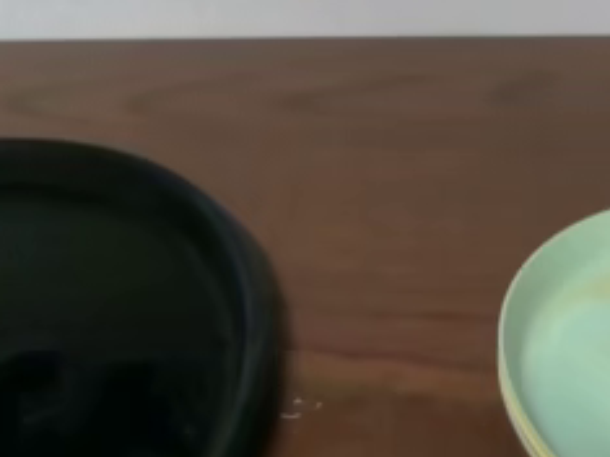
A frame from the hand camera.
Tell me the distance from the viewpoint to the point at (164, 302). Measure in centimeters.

Approximately 38.3 cm

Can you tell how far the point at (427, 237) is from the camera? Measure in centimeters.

Approximately 41.2 cm

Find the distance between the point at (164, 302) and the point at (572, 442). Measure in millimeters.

Approximately 181 mm

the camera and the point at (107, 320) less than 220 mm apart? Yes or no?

No

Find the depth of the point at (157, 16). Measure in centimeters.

Approximately 63.0 cm

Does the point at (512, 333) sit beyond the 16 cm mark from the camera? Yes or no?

Yes

